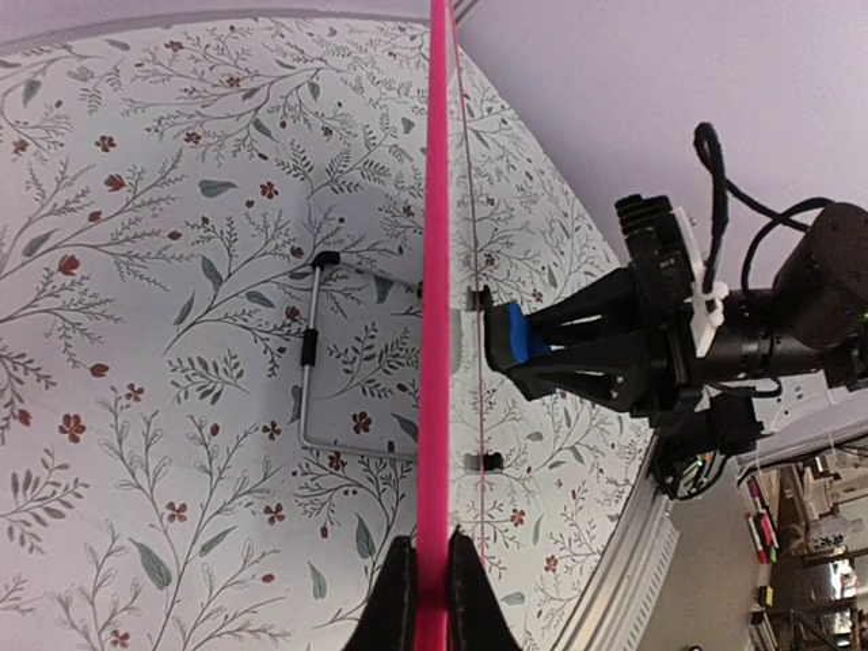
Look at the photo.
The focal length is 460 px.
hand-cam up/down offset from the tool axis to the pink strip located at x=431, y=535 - 0.6 inches up
